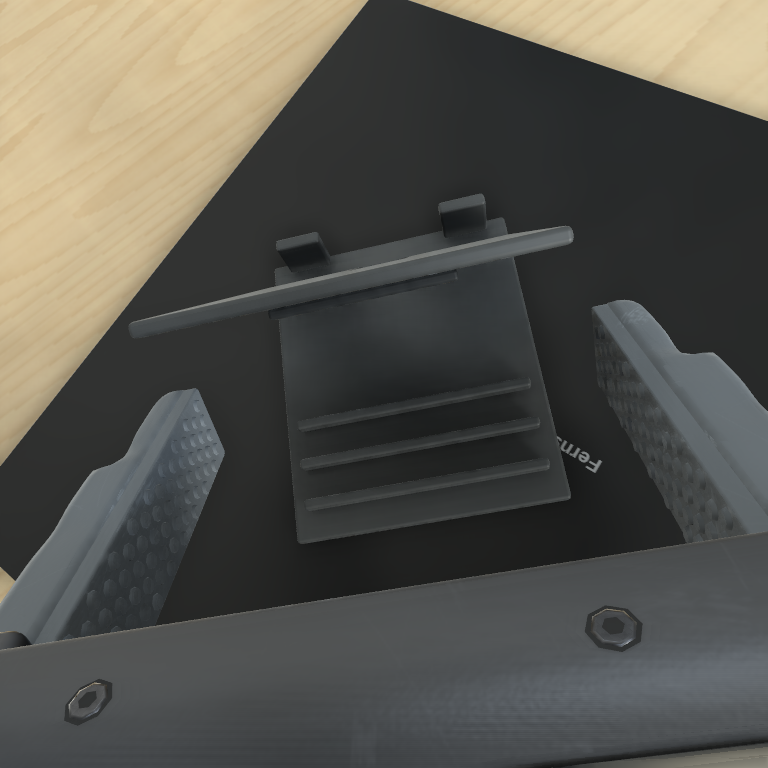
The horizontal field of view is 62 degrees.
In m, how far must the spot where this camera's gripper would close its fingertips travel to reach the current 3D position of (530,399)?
0.050

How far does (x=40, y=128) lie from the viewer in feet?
0.934

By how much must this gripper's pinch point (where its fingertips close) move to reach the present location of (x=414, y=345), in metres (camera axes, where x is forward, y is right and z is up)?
(0.044, 0.007, 0.012)

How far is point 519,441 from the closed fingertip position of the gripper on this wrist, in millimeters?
48

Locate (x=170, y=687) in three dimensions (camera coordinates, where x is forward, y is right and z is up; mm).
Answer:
(62, -21, -29)

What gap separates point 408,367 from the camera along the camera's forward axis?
0.638ft

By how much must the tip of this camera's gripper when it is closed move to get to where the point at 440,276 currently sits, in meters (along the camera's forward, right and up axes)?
(-0.025, 0.008, 0.021)

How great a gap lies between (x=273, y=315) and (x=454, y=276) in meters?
0.038

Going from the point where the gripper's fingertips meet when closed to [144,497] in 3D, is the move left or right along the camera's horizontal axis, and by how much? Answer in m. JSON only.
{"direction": "left", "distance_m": 0.048}

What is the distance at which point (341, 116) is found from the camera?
23.6 cm

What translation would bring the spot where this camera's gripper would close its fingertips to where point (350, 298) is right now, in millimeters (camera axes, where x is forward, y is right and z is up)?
(-23, -10, 17)

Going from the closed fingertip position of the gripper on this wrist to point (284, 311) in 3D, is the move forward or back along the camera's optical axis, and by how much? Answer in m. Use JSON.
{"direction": "back", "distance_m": 0.021}

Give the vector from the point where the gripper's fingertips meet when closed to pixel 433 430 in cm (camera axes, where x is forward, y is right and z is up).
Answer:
(3.4, 1.2, -1.4)

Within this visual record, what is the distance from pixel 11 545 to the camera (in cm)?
20.3

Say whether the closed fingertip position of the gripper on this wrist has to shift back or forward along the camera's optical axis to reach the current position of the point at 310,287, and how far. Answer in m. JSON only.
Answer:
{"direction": "back", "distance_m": 0.045}

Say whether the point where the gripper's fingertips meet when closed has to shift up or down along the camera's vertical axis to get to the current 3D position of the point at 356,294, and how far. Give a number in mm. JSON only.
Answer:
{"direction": "up", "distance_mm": 18}

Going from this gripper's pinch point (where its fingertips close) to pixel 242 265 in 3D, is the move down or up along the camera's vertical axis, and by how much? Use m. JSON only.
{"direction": "up", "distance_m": 0.041}

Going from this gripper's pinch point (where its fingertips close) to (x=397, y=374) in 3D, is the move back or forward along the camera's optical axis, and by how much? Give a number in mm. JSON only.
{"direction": "forward", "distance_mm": 42}
